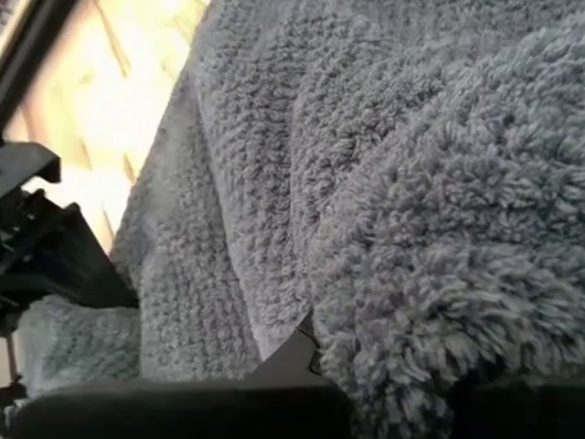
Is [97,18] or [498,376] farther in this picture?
[97,18]

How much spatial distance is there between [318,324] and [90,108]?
0.404 metres

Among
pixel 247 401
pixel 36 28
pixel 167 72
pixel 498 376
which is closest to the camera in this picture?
pixel 247 401

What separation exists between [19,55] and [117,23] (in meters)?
0.193

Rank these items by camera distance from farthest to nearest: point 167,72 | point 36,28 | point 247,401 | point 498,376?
point 36,28 → point 167,72 → point 498,376 → point 247,401

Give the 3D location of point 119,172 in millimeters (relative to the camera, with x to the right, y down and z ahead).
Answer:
(-138, -38, 348)

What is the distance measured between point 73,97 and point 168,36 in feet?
0.513

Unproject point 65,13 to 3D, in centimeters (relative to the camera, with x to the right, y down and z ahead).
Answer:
(-25.2, -23.1, 49.0)

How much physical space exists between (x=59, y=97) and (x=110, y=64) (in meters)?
0.101

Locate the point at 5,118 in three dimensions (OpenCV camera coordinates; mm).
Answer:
(-350, -124, 541)

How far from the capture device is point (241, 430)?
0.035m

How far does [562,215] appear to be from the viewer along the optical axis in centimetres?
6.5

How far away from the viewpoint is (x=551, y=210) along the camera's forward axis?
6.7cm

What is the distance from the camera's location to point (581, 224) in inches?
2.58

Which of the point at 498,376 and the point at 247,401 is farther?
the point at 498,376

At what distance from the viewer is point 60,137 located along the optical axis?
0.437m

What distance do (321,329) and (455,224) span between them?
3.0 cm

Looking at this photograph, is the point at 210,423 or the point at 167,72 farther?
the point at 167,72

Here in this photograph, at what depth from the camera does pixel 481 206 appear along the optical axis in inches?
2.76

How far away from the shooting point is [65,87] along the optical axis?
453 mm

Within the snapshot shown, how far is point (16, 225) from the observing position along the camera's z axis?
0.236 m

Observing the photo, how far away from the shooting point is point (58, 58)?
48.2 centimetres

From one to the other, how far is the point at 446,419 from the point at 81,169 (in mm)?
408
